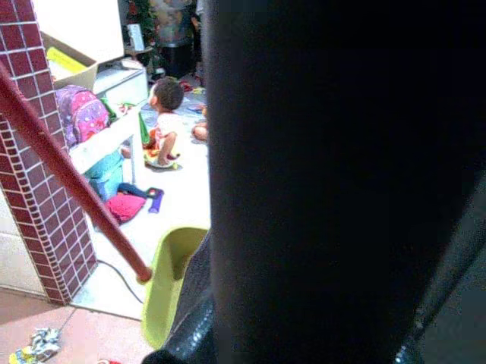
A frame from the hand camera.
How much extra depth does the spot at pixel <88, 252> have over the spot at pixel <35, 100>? About 32.2 centimetres.
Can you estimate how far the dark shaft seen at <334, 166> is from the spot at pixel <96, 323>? About 106.5 centimetres.
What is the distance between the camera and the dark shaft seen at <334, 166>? About 5.9 centimetres.
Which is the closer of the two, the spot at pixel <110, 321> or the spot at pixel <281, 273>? The spot at pixel <281, 273>.
